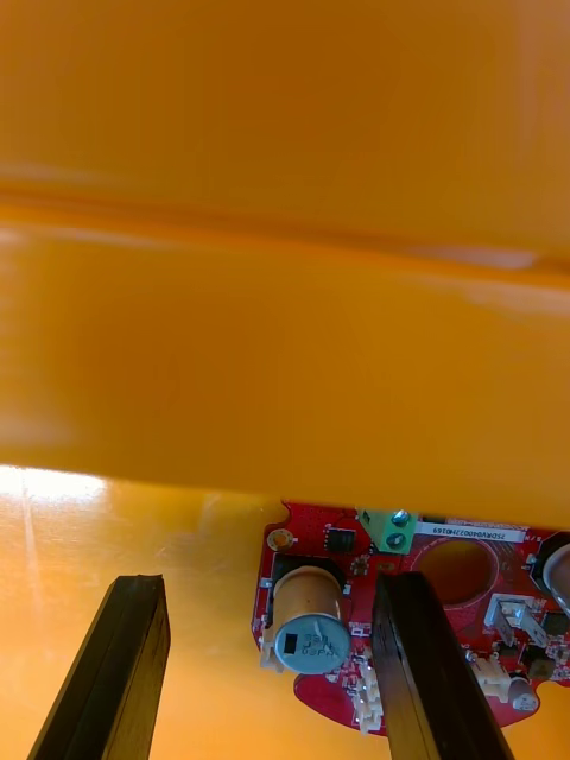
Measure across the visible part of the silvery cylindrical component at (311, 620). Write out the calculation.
Actual size ≈ 1.4 cm
Edge pixels: (273, 620), (341, 620)
Size in pixels = 341 − 273 = 68 px
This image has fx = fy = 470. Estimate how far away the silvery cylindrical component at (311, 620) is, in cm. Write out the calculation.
Distance = focal length × actual size ÷ size in pixels = 470 × 1.4 ÷ 68 = 9.7 cm
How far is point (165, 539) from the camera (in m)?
0.12
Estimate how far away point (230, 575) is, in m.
0.12
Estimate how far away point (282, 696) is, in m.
0.15
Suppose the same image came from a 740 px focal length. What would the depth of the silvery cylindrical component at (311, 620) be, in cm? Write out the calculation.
Distance = focal length × actual size ÷ size in pixels = 740 × 1.4 ÷ 68 = 15.2 cm
